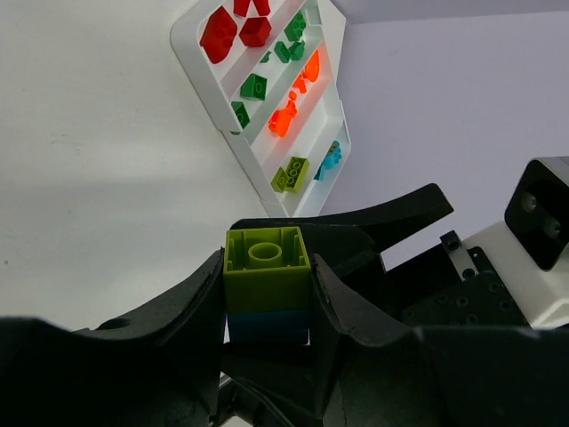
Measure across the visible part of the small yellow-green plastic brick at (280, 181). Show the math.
Real size: about 4.0 cm
Edge pixels: (275, 191), (286, 171)
Size in pixels = sqrt((286 - 275)^2 + (191 - 171)^2) = 23 px
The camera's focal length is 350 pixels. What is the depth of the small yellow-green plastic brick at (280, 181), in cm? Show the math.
Distance = focal length * real size / size in pixels = 350 * 4.0 / 23 = 60.9 cm
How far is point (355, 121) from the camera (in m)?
0.775
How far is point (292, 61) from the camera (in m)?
0.567
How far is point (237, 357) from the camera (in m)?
0.131
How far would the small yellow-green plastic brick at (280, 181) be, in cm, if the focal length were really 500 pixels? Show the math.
Distance = focal length * real size / size in pixels = 500 * 4.0 / 23 = 87.0 cm
